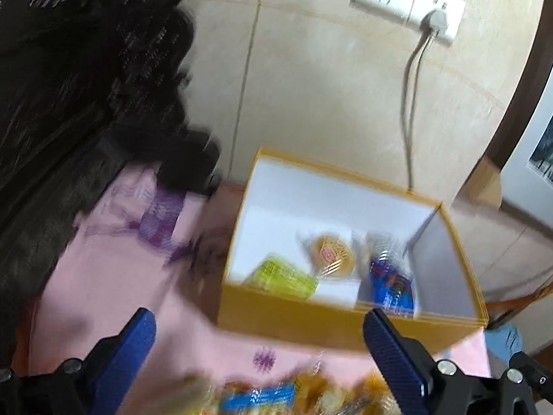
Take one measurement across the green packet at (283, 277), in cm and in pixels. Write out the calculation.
True span ≈ 8.8 cm
Endpoints: (255, 267), (315, 290)
Apparent span = √((315 − 255)² + (290 − 267)²) = 64 px
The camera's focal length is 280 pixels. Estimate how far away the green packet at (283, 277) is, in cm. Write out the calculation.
Distance = focal length × true span / apparent span = 280 × 8.8 / 64 = 38.5 cm
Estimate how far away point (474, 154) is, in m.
0.395
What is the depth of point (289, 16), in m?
0.303
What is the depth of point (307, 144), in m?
0.458
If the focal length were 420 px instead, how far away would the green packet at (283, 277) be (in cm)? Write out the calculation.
Distance = focal length × true span / apparent span = 420 × 8.8 / 64 = 57.8 cm
